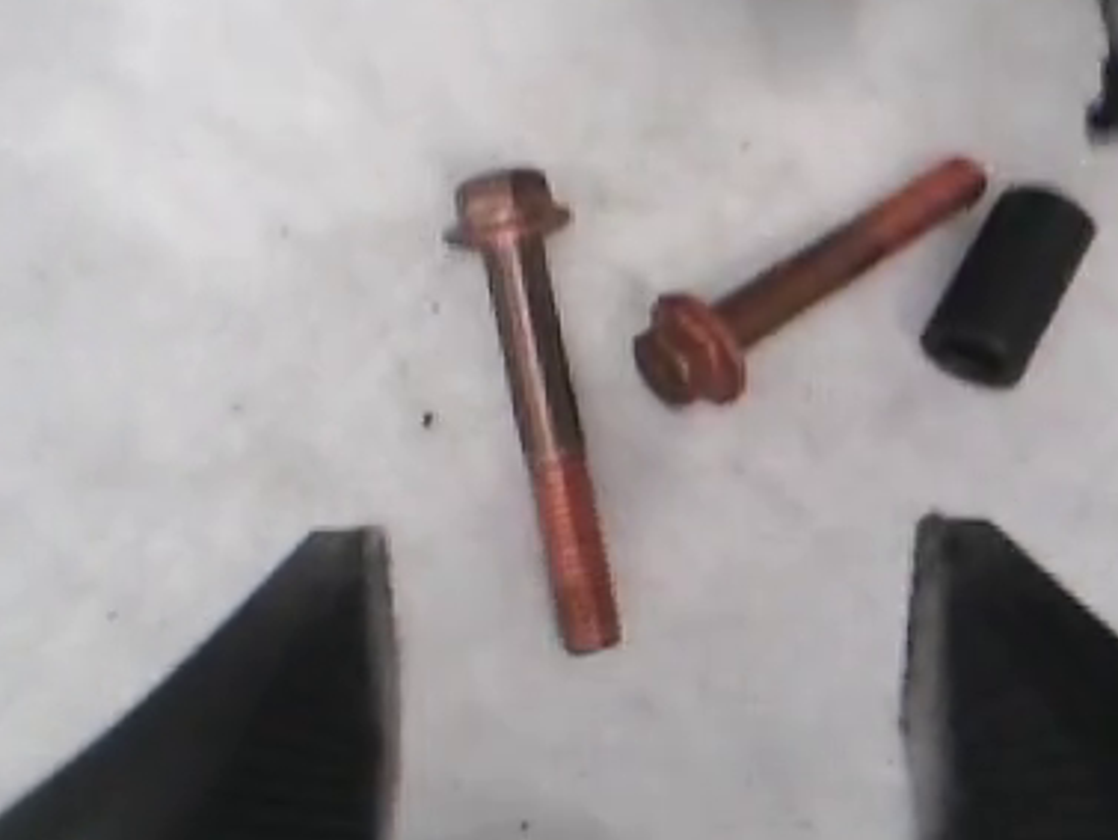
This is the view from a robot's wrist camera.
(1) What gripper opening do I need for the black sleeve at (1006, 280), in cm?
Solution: 1.7 cm
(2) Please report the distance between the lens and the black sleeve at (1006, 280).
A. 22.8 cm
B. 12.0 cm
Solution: A. 22.8 cm
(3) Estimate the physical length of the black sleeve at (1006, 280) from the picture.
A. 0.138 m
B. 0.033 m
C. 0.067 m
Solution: B. 0.033 m
